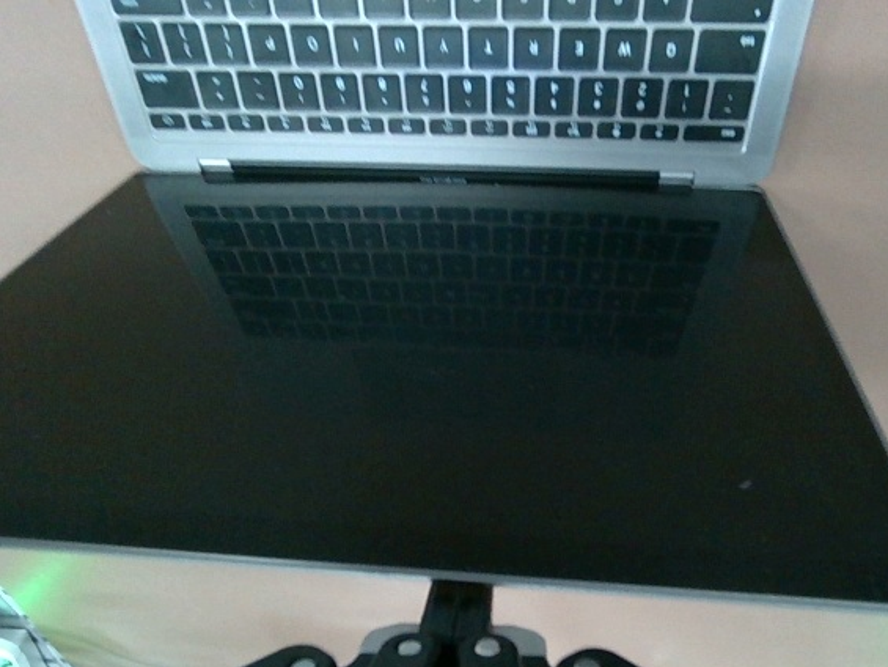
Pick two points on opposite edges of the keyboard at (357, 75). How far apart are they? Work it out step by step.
True span ≈ 27.2 cm
Edges: (132, 75), (758, 75)
Span in the image = 758 - 132 = 626 px
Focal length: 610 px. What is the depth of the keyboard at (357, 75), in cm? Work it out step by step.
Depth = focal length × true span / span in the image = 610 × 27.2 / 626 = 26.5 cm
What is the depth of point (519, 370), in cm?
19.0
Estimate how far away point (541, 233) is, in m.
0.251
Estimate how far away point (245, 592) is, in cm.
50.9
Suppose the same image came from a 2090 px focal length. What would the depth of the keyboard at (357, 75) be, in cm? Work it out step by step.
Depth = focal length × true span / span in the image = 2090 × 27.2 / 626 = 90.8 cm
